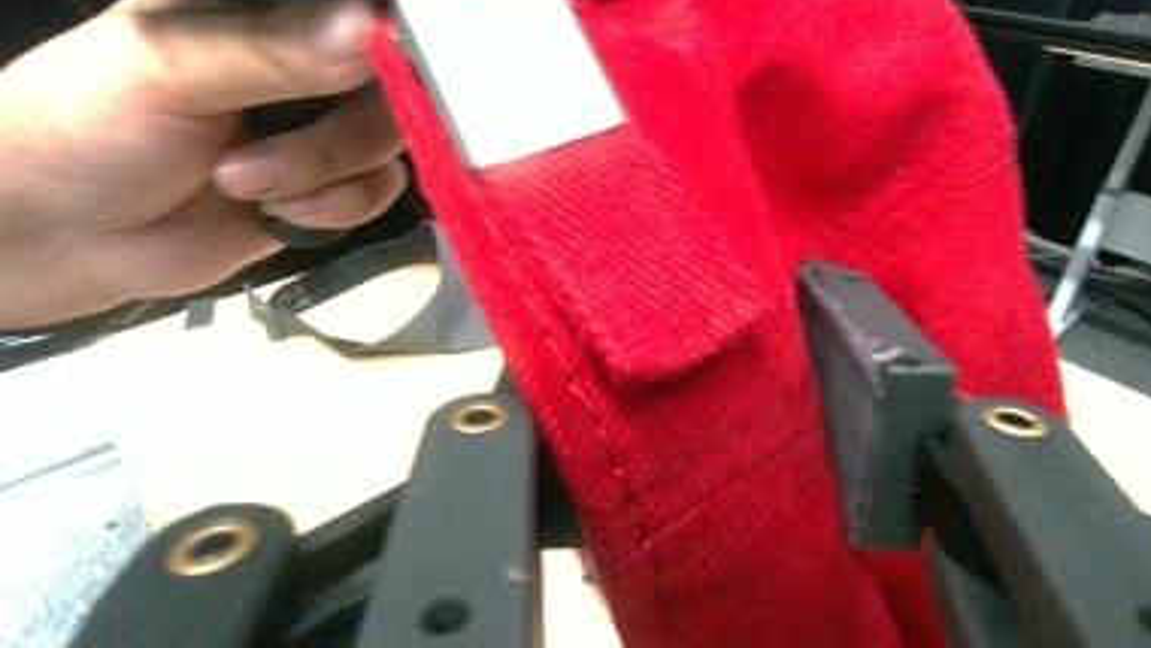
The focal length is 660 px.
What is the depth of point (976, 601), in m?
0.06
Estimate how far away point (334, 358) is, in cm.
51.7
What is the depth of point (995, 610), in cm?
6.2
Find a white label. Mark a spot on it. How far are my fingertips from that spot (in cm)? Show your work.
Where the fingertips would meet: pixel (693, 322), depth: about 11.2 cm
White label: pixel (507, 65), depth: about 10.3 cm
Forward = object depth - fingertip depth = 10.3 - 11.2 = -0.9 cm
Right of the fingertips: about -3.0 cm
Down from the fingertips: about -4.1 cm
Straight-line distance = sqrt(forward^2 + right^2 + down^2) = sqrt((-0.9)^2 + (-3.0)^2 + (-4.1)^2) = 5.2 cm
